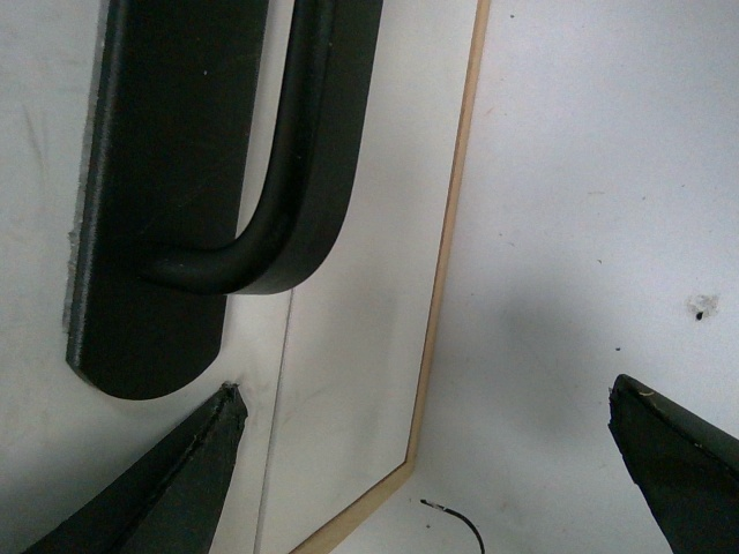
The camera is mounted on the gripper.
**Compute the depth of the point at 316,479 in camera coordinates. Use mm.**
136 millimeters

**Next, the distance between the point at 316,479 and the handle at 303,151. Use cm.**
10.6 centimeters

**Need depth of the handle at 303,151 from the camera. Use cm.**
6.3 centimeters

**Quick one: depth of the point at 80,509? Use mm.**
69 millimeters

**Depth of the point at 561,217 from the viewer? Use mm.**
198 millimeters

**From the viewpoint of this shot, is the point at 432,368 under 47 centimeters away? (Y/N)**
Y

